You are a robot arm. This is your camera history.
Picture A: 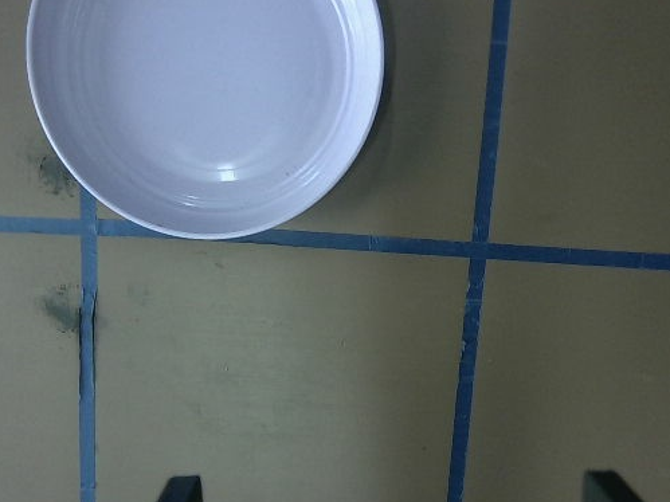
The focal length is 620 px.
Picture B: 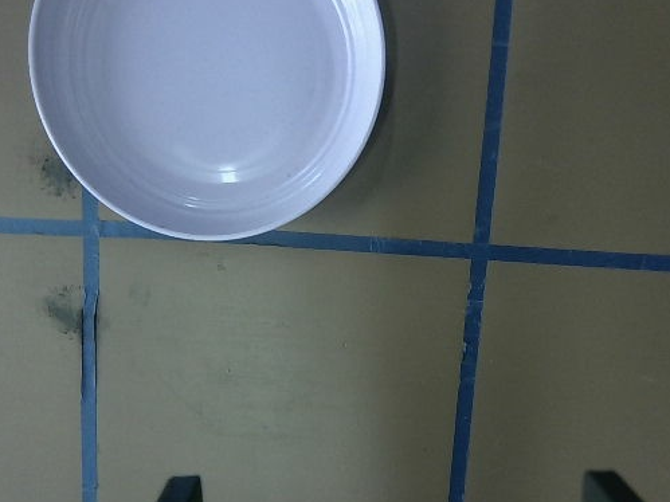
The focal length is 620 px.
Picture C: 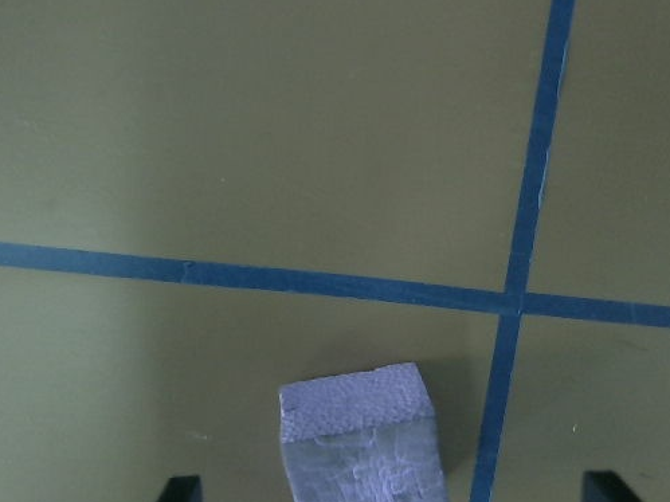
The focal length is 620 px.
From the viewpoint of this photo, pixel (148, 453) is 272 millimetres away.
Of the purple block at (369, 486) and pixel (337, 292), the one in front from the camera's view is the purple block at (369, 486).
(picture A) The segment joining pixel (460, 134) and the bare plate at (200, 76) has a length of 157 millimetres.
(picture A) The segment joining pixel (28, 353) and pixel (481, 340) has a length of 289 millimetres.
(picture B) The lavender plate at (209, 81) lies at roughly 369 millimetres from the camera.
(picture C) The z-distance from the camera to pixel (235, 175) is 257 millimetres.
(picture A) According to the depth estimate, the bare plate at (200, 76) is 368 millimetres from the camera.
